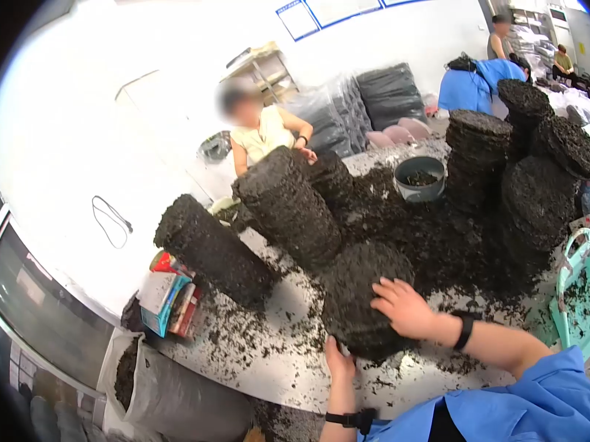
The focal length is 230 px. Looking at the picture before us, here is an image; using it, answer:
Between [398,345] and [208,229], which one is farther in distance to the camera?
[208,229]

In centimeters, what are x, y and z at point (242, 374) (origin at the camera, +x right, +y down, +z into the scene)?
(-19.2, 51.4, 62.8)

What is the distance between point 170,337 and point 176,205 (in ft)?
2.439

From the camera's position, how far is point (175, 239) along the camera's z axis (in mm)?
647

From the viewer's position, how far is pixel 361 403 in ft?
1.339

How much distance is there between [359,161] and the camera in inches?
44.62

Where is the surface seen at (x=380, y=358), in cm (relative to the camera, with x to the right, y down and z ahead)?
(20.8, 34.6, 46.4)

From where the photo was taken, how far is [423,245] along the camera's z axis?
0.604 meters

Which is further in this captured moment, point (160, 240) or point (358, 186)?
point (358, 186)

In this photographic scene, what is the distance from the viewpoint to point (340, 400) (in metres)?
0.356

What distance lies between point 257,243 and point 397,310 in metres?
0.836

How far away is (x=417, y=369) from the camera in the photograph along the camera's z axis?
39.4 centimetres

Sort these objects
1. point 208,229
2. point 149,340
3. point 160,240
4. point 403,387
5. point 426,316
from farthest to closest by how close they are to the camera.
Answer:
point 149,340
point 208,229
point 160,240
point 403,387
point 426,316

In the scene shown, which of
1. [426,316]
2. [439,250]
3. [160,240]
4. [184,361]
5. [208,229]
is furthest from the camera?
[184,361]

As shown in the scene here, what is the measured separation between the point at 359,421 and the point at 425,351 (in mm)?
233

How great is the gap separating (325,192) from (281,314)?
49.5cm

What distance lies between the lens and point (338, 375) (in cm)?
40.2

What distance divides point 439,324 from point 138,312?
4.886ft

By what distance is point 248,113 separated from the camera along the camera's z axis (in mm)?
1116

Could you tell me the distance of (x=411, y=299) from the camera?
0.378 meters

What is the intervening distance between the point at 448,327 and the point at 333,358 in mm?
261

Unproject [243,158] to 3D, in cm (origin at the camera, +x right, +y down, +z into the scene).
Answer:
(-33.6, -40.3, 139.7)

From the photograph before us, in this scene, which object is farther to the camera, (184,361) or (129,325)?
(129,325)
